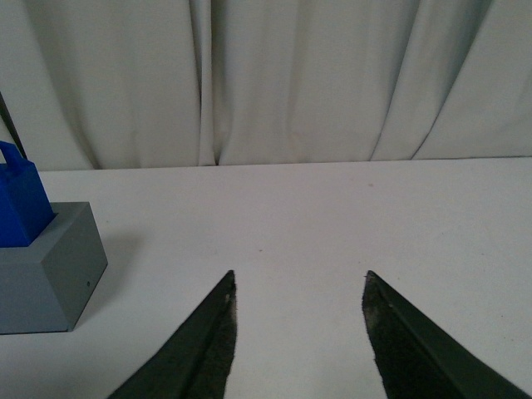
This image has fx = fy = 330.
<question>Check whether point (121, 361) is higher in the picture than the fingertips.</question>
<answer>no</answer>
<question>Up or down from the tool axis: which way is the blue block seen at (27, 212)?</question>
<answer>down</answer>
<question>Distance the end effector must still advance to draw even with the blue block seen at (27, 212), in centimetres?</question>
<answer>15.2</answer>
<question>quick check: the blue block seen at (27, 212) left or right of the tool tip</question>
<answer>left</answer>
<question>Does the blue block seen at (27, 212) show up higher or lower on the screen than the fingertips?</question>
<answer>higher</answer>
